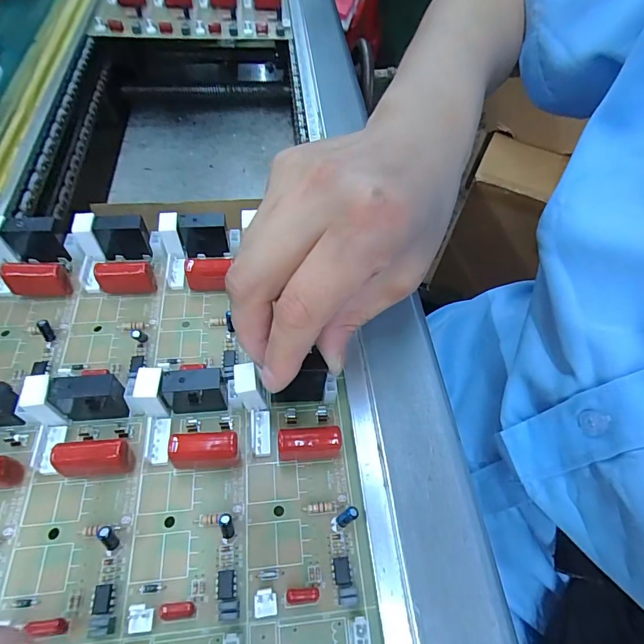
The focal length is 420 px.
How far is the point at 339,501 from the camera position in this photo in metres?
0.180

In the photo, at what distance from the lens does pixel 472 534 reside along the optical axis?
0.539ft

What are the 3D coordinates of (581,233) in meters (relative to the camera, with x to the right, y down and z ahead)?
(0.123, -0.042, 0.198)

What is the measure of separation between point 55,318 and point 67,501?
0.097 m

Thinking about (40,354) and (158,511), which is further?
(40,354)

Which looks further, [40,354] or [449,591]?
[40,354]

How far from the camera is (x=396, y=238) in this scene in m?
0.140

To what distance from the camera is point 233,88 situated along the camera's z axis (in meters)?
0.486

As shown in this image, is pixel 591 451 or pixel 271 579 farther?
pixel 591 451

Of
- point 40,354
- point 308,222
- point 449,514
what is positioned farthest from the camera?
point 40,354

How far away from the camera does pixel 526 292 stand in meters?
0.371

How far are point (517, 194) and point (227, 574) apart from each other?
2.604 ft

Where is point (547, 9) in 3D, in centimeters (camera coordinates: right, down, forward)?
(13.1, -18.2, 24.2)

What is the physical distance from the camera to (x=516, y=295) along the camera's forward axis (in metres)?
0.372

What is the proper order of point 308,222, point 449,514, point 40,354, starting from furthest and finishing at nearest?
point 40,354
point 449,514
point 308,222

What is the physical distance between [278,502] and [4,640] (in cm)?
10.4

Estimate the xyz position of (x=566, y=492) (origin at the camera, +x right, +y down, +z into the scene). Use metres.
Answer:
(0.119, 0.083, 0.204)

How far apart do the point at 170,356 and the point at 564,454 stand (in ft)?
0.657

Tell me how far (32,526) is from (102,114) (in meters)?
0.447

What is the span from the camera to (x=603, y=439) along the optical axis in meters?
0.183

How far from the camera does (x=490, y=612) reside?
0.496ft

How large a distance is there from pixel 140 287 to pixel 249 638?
0.556 ft

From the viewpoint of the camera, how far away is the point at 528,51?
0.261m
